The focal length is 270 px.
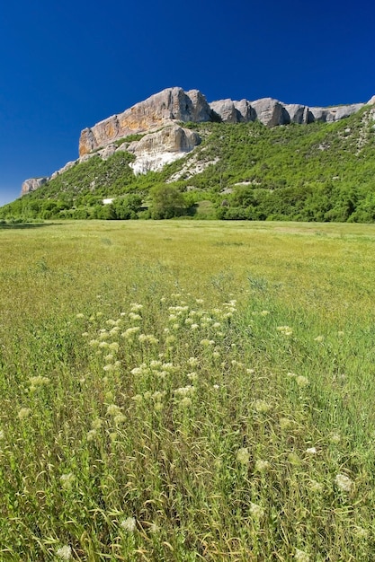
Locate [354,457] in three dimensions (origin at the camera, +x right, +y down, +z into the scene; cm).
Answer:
(151, 159, 246)

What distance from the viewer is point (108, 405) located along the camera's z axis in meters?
3.01

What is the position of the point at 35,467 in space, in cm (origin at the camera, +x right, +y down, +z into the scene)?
(-134, 164, 240)

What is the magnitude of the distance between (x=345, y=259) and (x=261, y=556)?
57.0 ft

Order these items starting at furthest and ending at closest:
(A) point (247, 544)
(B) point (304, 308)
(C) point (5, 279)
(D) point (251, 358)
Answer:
(C) point (5, 279) → (B) point (304, 308) → (D) point (251, 358) → (A) point (247, 544)

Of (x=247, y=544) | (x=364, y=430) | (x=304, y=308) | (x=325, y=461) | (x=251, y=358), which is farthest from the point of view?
(x=304, y=308)

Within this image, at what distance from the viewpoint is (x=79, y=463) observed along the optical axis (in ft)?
8.04

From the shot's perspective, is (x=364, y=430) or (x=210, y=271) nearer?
(x=364, y=430)

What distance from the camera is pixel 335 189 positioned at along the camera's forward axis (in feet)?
226

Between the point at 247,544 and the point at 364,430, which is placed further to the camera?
the point at 364,430

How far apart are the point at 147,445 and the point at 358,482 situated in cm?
179

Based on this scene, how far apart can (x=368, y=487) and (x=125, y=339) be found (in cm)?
377

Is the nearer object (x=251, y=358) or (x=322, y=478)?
(x=322, y=478)

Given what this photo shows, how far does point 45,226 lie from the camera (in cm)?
4519

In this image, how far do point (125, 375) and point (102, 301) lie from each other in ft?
11.7

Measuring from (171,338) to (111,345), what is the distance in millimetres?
823

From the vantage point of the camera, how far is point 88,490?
2053mm

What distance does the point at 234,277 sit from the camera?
34.1 ft

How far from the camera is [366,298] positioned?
787 cm

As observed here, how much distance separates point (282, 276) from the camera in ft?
36.8

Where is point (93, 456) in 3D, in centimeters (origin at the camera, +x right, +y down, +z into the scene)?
(-85, 159, 247)

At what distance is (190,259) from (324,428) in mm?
12758

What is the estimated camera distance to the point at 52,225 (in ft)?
155
